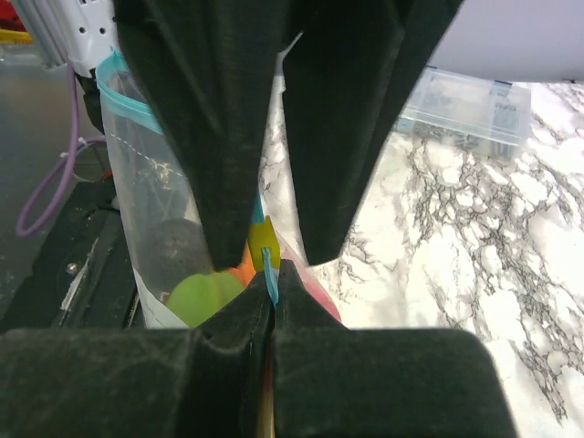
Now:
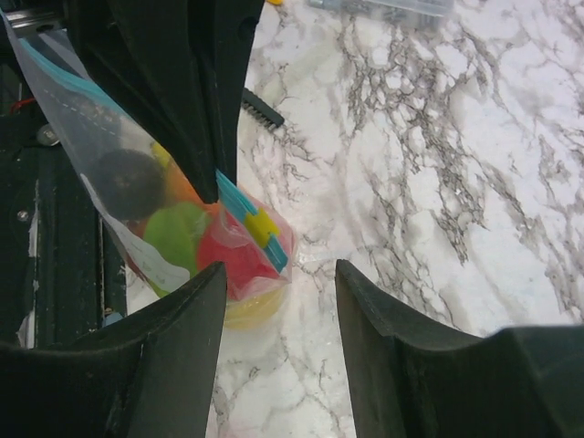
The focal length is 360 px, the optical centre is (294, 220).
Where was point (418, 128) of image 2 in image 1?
[492, 247]
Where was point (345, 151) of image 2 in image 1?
[408, 258]
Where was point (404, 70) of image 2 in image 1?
[476, 191]
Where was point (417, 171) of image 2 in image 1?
[492, 292]
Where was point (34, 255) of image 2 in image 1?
[65, 308]
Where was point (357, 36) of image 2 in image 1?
[427, 157]
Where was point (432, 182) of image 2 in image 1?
[512, 307]
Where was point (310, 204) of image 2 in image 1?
[363, 309]
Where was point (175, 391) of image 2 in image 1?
on the gripper
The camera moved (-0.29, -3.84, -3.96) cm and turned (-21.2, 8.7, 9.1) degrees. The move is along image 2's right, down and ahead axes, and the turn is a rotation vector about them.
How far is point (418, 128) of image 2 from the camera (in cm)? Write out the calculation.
In image 1: (492, 247)
Lens distortion: small
Without the rotation = (492, 247) rotated by (21.2, -8.7, -9.1) degrees = (425, 86)
Parallax in y = 86 - 128 = -42 px
Pixels from centre = 86 - 220 = -134 px
Depth = (focal length * move down - pixels from centre * move ahead) / parallax = (360 * (-3.84) - (-134) * (-3.96)) / (-42) = (-1382.4 - 530.64) / (-42) = -1913.04 / (-42) = 45.5 cm
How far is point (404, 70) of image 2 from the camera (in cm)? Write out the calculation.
In image 1: (476, 191)
Lens distortion: small
Without the rotation = (476, 191) rotated by (21.2, -8.7, -9.1) degrees = (410, 26)
Parallax in y = 26 - 70 = -44 px
Pixels from centre = 26 - 220 = -194 px
Depth = (focal length * move down - pixels from centre * move ahead) / parallax = (360 * (-3.84) - (-194) * (-3.96)) / (-44) = (-1382.4 - 768.24) / (-44) = -2150.64 / (-44) = 48.9 cm
